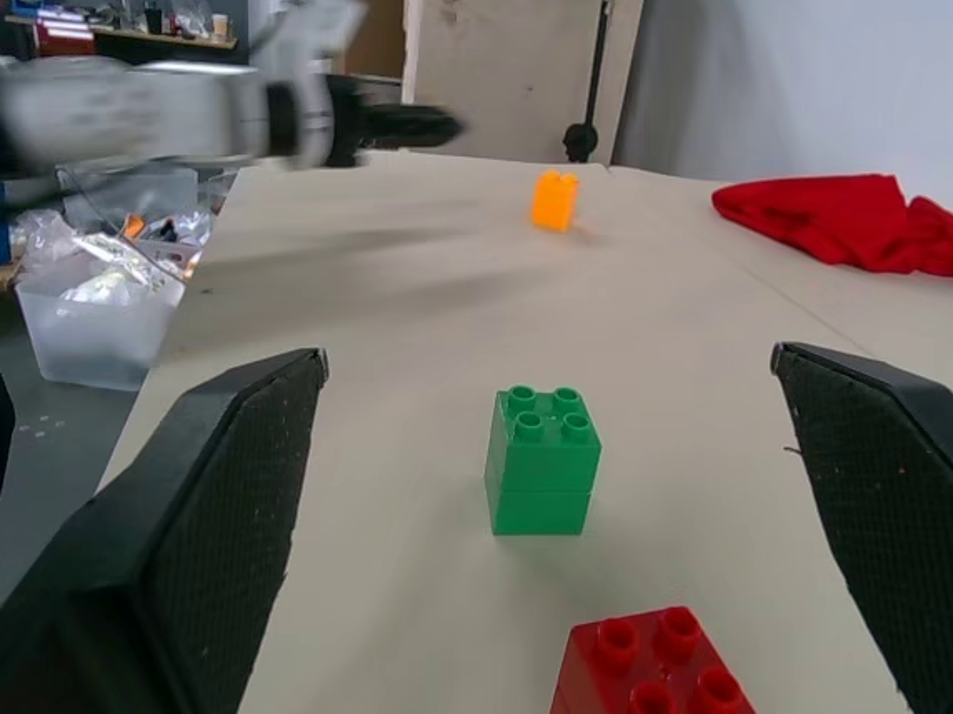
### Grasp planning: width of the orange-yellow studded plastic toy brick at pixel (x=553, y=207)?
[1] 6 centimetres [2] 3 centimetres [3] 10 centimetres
2

